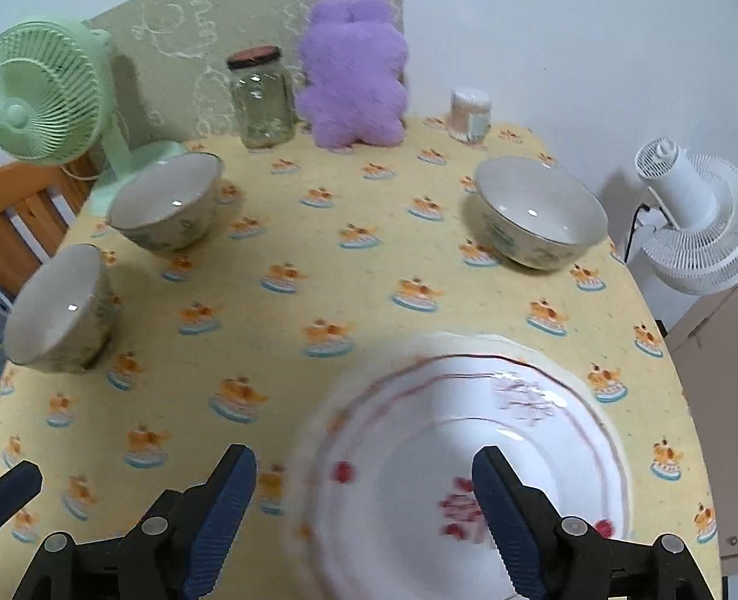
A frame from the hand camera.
Tell me the distance from the viewpoint to the point at x=276, y=182. [inches] 16.5in
Is the point at x=288, y=81 less than 35in away from where the picture was taken? Yes
please estimate depth for the point at x=418, y=61
[inches] 18.6in
farther from camera: the point at x=266, y=192 or the point at x=468, y=520? The point at x=266, y=192
Which is at a greater distance from the camera, the point at x=55, y=306 or the point at x=280, y=445? The point at x=55, y=306
What's the straight distance from the point at x=280, y=445 over to the point at x=418, y=61 in inches? 21.2in
What distance separates the point at x=276, y=182 from the point at x=468, y=520 in inches? 15.6in
